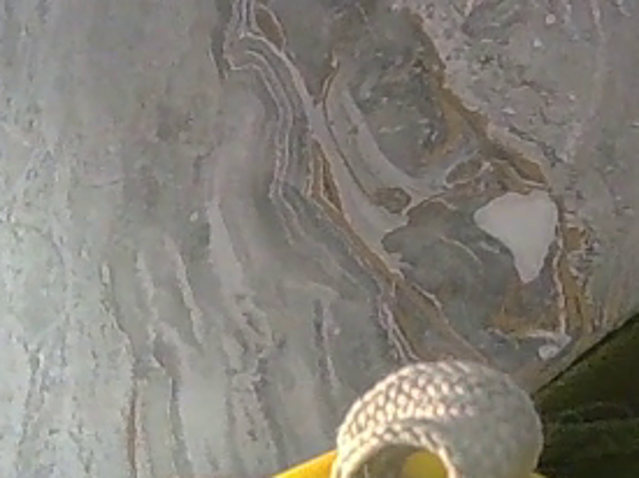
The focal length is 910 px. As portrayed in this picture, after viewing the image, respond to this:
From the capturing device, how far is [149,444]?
9.46 inches

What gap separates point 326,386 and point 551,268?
0.061 metres

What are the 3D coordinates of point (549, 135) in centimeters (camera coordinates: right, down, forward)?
(5.6, -2.5, 21.5)

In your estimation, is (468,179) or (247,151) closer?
(468,179)

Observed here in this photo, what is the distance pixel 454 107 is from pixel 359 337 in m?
0.062

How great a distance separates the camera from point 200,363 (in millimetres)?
240

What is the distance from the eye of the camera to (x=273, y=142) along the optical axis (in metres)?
0.246

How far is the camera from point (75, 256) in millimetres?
264

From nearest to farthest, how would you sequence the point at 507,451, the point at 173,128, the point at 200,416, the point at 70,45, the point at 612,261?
the point at 507,451
the point at 612,261
the point at 200,416
the point at 173,128
the point at 70,45

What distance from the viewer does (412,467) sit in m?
0.079

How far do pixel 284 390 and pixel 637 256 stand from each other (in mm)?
91

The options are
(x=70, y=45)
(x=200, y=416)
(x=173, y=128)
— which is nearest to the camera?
(x=200, y=416)

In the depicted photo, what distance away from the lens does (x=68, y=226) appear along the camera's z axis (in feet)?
0.876

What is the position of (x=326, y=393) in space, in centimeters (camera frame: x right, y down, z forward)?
(0.2, 3.7, 22.4)

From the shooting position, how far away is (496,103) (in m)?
0.223

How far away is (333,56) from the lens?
0.244m

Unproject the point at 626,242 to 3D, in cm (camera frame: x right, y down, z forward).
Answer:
(7.0, 0.1, 20.3)

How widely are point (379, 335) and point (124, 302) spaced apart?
75mm

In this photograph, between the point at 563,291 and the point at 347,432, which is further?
the point at 563,291

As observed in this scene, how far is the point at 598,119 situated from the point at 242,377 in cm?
10.8

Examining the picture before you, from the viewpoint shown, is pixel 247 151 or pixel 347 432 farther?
pixel 247 151

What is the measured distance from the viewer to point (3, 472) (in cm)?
25.6
